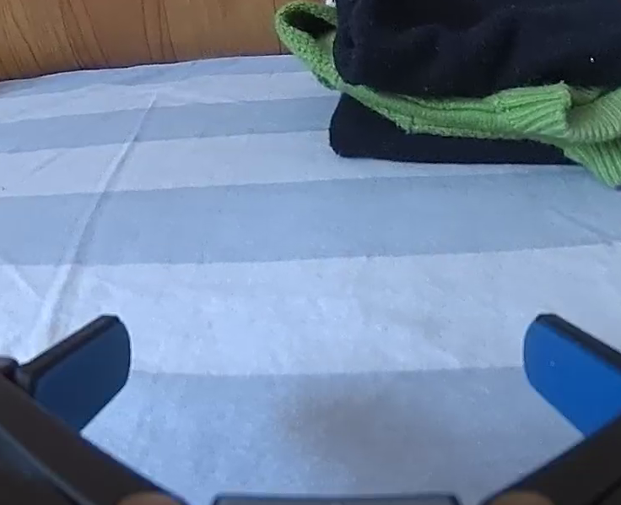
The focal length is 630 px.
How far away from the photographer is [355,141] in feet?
0.957

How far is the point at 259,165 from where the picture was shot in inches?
12.01

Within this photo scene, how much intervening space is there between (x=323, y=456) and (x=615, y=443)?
100mm

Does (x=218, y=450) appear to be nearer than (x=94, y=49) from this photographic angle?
Yes

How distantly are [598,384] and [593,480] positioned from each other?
0.134ft

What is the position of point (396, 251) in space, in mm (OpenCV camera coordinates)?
(32, 0, 234)

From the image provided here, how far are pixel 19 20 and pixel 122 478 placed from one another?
1.627ft

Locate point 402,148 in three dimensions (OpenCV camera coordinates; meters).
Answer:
(0.043, -0.048, 0.286)

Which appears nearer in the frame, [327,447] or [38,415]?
[38,415]

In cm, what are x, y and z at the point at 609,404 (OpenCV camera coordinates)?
(5.2, 2.8, 10.0)

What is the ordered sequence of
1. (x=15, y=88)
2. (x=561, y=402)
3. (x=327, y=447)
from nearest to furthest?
(x=561, y=402) < (x=327, y=447) < (x=15, y=88)

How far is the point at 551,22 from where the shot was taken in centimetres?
25.5

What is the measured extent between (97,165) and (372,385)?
8.37 inches

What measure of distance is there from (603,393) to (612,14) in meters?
0.230

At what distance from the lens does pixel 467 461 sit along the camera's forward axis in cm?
15.3

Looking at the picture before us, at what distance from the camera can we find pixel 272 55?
18.94 inches

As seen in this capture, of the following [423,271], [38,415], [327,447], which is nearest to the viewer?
[38,415]

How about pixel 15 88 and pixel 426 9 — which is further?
pixel 15 88

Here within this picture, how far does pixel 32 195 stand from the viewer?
0.302 metres

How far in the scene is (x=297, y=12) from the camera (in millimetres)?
298

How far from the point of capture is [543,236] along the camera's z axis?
230 millimetres

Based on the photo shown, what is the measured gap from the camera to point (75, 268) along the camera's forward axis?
0.801 ft

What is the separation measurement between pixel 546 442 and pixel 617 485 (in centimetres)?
9.4
